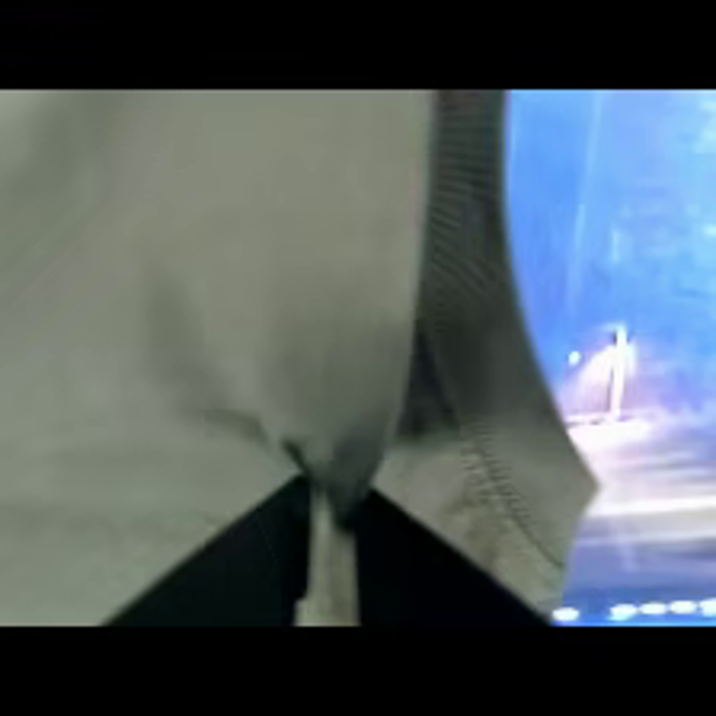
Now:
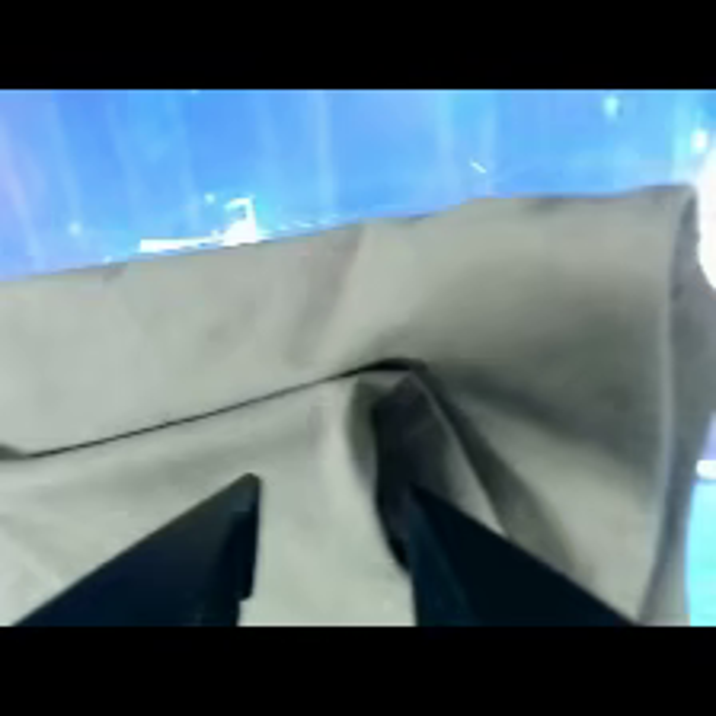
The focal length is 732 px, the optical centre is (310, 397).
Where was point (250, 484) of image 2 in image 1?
on the gripper
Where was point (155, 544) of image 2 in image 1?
on the gripper
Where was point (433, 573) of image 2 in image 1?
on the gripper
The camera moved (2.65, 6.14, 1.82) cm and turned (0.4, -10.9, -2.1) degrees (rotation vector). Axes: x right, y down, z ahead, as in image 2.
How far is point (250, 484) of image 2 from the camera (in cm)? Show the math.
In image 1: it moves with the camera, so can't triangulate
Estimated depth ≈ 15.9 cm
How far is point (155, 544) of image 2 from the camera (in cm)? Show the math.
In image 1: it moves with the camera, so can't triangulate
Estimated depth ≈ 12.5 cm
